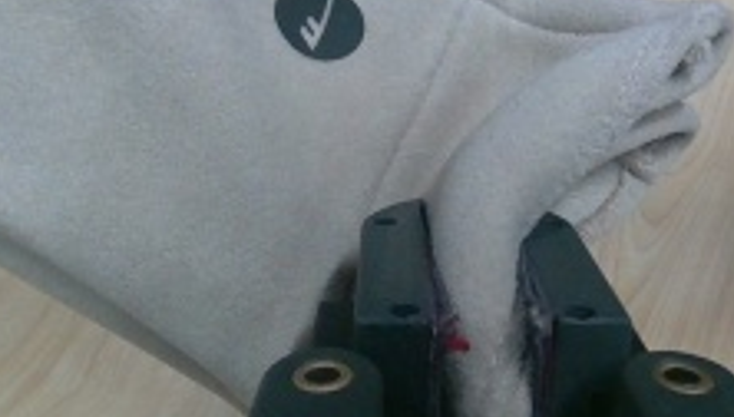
The camera is separated from point x=629, y=107 by 11 centimeters.
Seen from the camera, point x=682, y=163 lies further off than point x=405, y=398 by about 25 centimeters.
Between point x=51, y=385 and point x=385, y=339, the nearer to the camera turns out to be point x=385, y=339.
By my estimate, point x=467, y=276 is 9 centimeters from the camera.
Point x=457, y=230 is at a depth of 10 centimeters.
